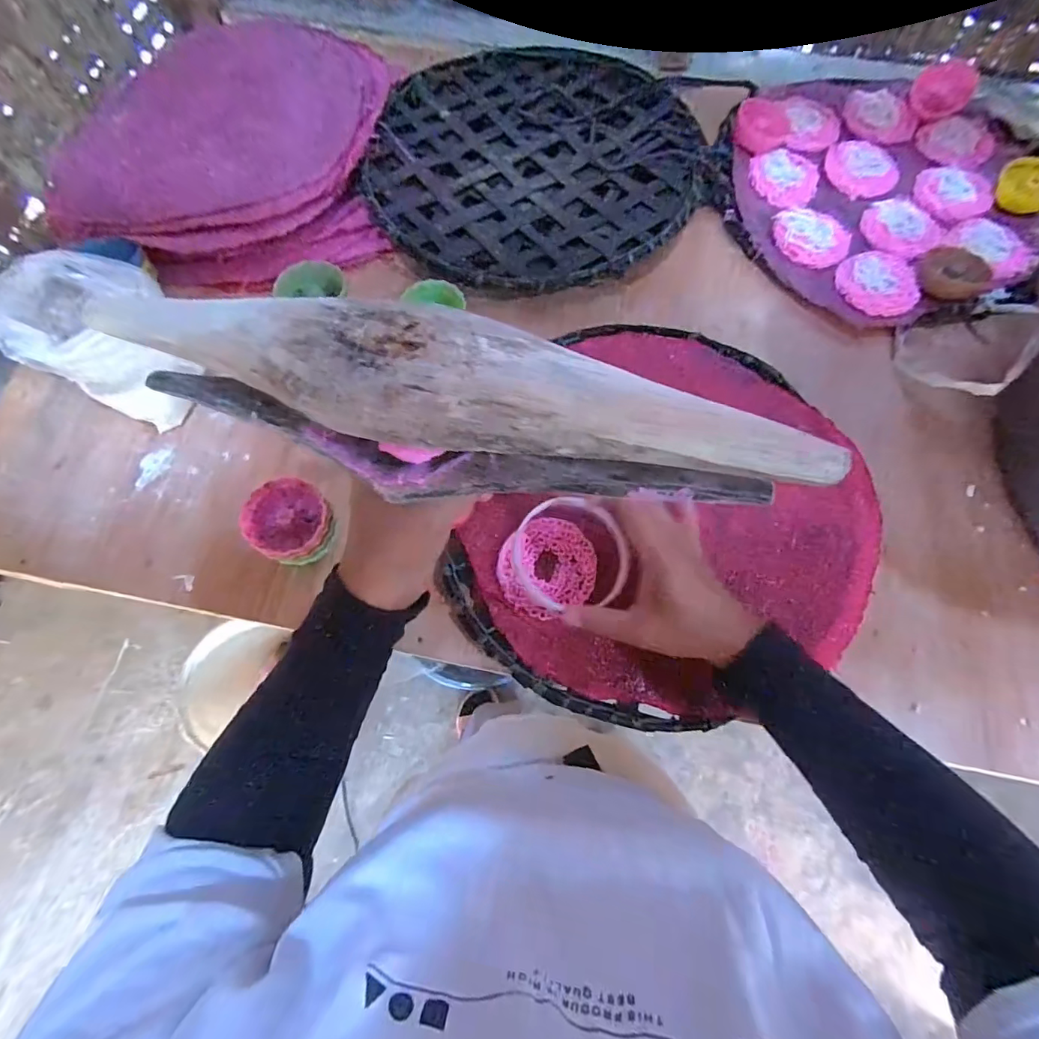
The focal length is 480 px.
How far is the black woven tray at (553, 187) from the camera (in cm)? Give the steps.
Edge pixels: (355, 180), (705, 180)
Real size ~ 38.5 cm
Size in the image = 705 - 355 = 350 px
Depth = focal length * real size / size in the image = 480 * 38.5 / 350 = 52.8 cm
